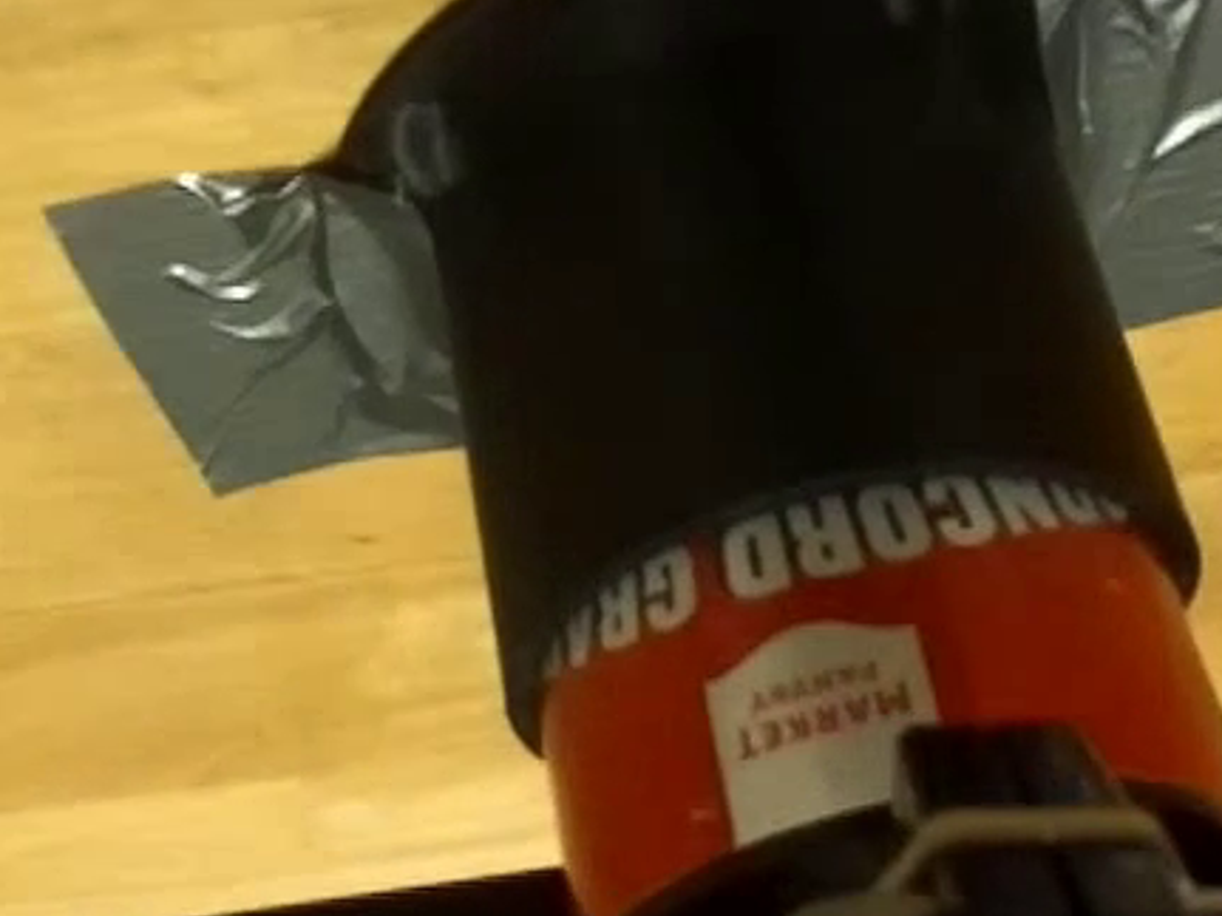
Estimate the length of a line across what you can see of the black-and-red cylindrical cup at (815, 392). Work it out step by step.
Physical size ≈ 7.4 cm
Opposite edges: (472, 493), (1112, 306)
Apparent size = √((1112 − 472)² + (493 − 306)²) = 667 px
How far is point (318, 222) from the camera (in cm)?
26.1
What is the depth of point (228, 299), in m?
0.28
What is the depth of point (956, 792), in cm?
15.4
